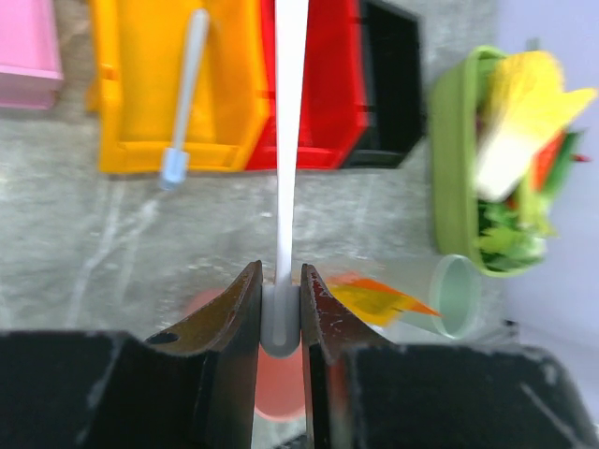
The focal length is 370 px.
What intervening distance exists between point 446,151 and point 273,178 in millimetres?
300

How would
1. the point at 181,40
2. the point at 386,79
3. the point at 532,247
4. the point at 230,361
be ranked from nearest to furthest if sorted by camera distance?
the point at 230,361, the point at 181,40, the point at 386,79, the point at 532,247

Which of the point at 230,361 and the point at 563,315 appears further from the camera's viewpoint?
the point at 563,315

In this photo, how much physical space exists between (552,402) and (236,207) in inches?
13.81

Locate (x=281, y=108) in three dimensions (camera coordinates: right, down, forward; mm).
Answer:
(-7, -48, 147)

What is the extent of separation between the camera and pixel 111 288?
297mm

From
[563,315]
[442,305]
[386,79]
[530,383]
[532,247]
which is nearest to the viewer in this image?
[530,383]

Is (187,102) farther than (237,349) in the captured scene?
Yes

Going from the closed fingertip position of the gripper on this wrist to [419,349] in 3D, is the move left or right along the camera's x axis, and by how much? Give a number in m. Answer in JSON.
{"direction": "right", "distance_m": 0.017}

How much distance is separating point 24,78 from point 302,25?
168 millimetres

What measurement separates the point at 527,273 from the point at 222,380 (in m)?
0.858

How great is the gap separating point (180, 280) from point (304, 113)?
227mm

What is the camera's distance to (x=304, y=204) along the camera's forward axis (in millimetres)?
425

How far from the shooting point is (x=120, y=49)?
0.973ft

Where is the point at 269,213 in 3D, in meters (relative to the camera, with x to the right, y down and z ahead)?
(-0.031, -0.014, 0.394)

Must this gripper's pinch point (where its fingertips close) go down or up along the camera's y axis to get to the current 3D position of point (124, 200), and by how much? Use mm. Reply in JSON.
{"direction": "up", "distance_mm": 40}

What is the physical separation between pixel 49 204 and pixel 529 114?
559 millimetres

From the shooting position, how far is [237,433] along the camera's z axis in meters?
0.079

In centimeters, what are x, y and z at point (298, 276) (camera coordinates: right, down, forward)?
(0.0, 5.6, 41.6)

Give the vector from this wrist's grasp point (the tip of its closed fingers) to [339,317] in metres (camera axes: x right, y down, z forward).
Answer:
(0.016, 0.004, -0.061)

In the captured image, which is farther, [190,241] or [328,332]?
[190,241]

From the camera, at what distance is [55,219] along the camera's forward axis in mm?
273

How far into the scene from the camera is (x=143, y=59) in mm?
309

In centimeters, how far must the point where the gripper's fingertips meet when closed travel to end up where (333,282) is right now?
20.3

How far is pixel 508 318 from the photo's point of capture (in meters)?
0.793

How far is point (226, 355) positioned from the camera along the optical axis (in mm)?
65

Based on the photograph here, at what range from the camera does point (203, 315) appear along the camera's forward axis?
90mm
